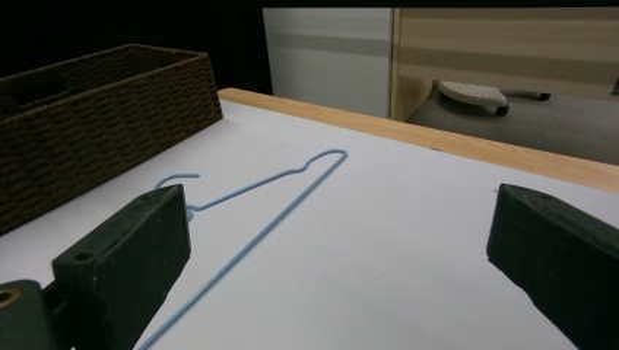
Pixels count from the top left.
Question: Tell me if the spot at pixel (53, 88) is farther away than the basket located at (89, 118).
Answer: yes

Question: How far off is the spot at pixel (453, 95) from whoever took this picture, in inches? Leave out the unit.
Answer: 68.9

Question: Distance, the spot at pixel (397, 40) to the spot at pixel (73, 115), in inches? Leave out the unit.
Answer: 51.8

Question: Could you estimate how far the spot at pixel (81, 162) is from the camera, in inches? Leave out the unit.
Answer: 16.7

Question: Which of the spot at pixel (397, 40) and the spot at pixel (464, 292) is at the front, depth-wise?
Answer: spot at pixel (464, 292)

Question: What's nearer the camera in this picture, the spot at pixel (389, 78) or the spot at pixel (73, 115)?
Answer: spot at pixel (73, 115)

